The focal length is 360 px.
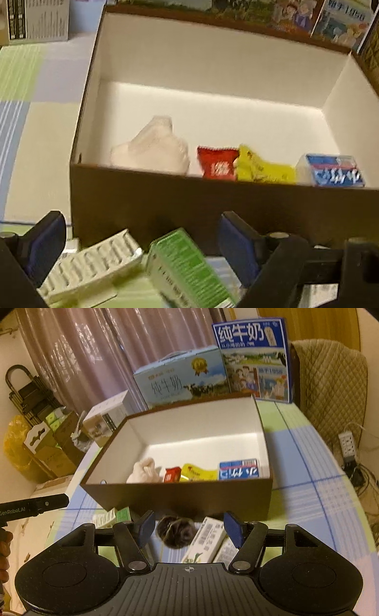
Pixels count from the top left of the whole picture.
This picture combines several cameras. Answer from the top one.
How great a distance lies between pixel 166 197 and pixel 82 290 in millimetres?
112

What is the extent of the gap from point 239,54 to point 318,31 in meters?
0.28

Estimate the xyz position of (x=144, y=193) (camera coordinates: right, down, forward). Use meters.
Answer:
(-0.032, 0.029, 0.260)

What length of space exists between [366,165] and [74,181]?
356 millimetres

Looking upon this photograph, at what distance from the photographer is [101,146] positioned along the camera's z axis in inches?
15.85

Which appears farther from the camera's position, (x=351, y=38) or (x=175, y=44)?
(x=351, y=38)

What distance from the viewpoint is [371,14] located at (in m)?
0.58

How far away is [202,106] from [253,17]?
0.23 meters

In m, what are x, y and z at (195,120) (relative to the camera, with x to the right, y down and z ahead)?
(0.009, -0.043, 0.468)

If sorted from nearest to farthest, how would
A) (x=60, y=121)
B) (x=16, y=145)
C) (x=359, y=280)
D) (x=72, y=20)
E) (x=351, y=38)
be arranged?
(x=359, y=280) < (x=16, y=145) < (x=60, y=121) < (x=72, y=20) < (x=351, y=38)

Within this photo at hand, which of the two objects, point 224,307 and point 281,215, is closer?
point 224,307

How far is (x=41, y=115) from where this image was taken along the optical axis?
1.359ft

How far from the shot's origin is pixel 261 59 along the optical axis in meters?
0.47

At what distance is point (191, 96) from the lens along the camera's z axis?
1.628 feet

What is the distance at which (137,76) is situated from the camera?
1.556ft

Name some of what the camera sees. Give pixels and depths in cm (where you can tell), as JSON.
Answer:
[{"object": "box", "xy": [250, 211]}, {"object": "blue-and-white carton", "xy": [333, 171], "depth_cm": 41.4}, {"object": "yellow packet", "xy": [263, 167], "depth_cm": 42.6}, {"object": "red packet", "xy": [217, 162], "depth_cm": 39.4}]

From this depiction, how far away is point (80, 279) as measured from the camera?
25.8 centimetres

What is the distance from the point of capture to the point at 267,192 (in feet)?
0.88
